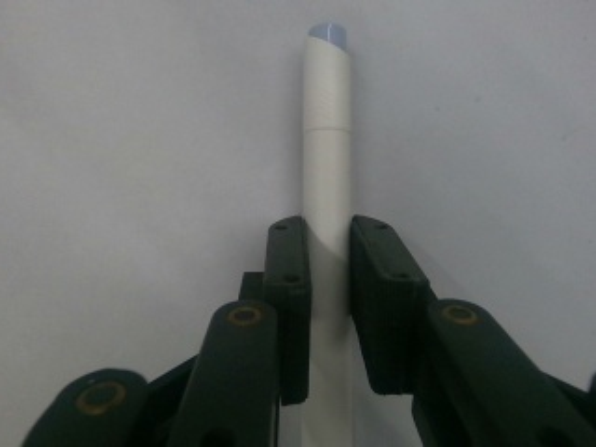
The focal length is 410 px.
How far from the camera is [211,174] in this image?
0.365 feet

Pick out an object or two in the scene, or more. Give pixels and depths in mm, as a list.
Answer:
- white pen (328, 131): 89 mm

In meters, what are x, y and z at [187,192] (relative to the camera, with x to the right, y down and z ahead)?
(-0.030, -0.008, 0.110)

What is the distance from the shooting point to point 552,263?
0.382 ft

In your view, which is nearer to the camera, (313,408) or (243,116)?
(313,408)

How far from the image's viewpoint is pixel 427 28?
120 mm

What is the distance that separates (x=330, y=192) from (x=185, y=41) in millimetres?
65

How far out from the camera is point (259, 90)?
114 millimetres

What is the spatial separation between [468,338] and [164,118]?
9.3cm

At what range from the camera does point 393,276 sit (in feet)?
0.23

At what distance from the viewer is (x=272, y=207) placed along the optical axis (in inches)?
4.40

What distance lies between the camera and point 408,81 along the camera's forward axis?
118 millimetres

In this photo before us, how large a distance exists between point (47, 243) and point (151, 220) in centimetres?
2.8

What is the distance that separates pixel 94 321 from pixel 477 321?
9.2 centimetres

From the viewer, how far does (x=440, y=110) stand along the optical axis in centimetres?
11.8

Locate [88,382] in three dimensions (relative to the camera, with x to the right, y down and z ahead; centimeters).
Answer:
(-2.9, 2.2, 5.4)

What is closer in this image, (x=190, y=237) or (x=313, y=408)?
(x=313, y=408)
